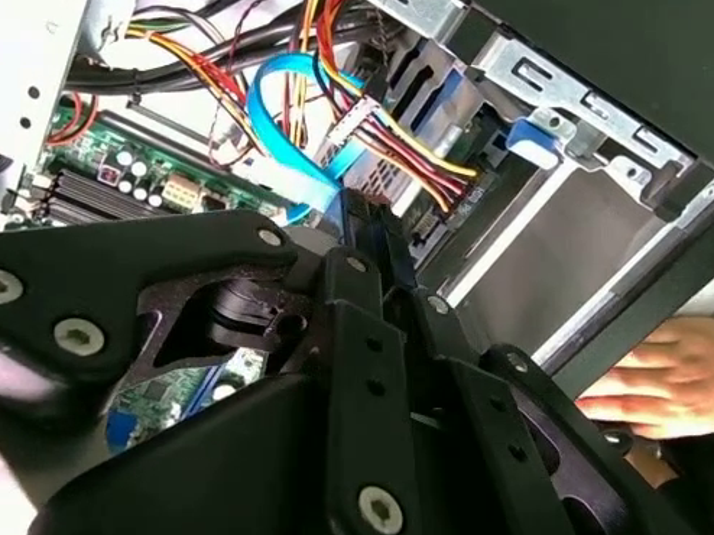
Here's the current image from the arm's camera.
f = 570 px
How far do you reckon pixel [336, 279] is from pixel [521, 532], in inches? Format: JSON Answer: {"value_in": 2.3}
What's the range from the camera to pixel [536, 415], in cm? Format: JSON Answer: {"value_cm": 11.3}
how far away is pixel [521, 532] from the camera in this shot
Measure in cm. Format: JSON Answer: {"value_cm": 7.2}
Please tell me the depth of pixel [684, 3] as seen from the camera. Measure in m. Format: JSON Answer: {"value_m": 0.153}
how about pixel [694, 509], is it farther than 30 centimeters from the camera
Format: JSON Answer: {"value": true}
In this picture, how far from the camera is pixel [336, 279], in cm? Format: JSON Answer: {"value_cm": 11.5}
